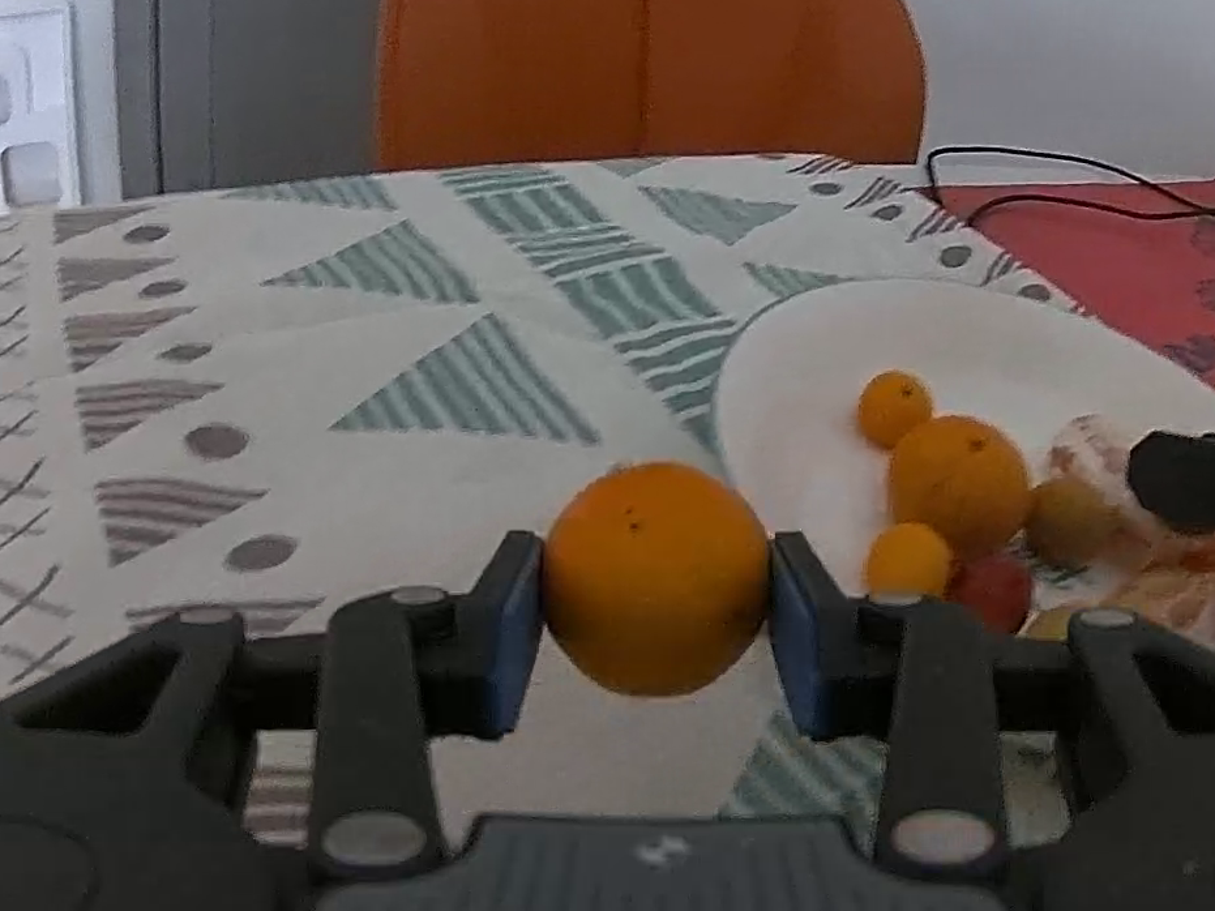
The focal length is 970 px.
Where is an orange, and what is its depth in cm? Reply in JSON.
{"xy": [653, 581], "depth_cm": 13.3}
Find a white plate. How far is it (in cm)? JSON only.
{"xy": [1014, 363], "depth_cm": 33.2}
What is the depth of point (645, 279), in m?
0.38
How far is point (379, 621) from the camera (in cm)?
9.4
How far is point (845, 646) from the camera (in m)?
0.10
